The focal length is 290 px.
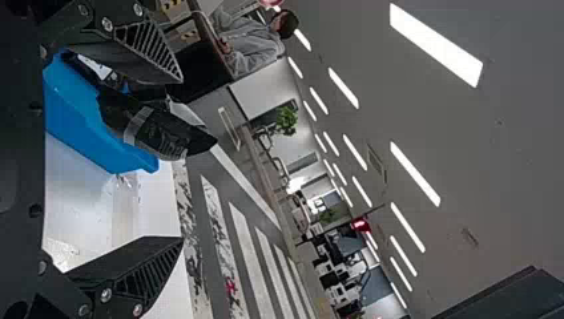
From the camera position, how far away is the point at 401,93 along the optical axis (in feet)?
12.376

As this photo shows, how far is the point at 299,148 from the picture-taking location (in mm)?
8040

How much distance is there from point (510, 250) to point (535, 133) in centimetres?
166.4

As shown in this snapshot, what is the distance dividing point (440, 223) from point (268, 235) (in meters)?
2.889

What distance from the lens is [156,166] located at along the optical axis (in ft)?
1.767

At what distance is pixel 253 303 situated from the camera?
9.881 feet

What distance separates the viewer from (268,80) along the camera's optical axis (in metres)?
7.636

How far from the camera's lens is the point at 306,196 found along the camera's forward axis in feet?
26.193

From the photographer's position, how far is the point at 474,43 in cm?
224.3

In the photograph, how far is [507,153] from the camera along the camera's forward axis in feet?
8.043

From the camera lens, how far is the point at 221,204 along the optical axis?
3627mm

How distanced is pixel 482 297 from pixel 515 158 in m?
1.566

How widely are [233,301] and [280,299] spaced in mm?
1623

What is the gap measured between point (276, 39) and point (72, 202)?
2.403 meters

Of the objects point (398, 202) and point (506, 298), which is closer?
point (506, 298)

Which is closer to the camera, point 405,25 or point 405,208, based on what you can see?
point 405,25

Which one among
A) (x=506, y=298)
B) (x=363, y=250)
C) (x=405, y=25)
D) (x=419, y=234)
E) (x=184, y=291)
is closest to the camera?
(x=184, y=291)

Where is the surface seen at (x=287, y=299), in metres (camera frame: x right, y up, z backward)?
(0.022, -2.142, -4.348)

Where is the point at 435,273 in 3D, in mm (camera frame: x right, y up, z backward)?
(3079, -2379, -5924)

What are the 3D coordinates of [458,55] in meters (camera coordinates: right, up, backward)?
(1.440, 0.866, -2.403)

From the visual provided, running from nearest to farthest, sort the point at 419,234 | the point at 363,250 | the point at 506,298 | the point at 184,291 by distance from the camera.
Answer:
the point at 184,291 < the point at 506,298 < the point at 419,234 < the point at 363,250

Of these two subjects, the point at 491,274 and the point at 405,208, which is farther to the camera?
the point at 405,208

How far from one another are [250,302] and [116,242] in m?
2.834
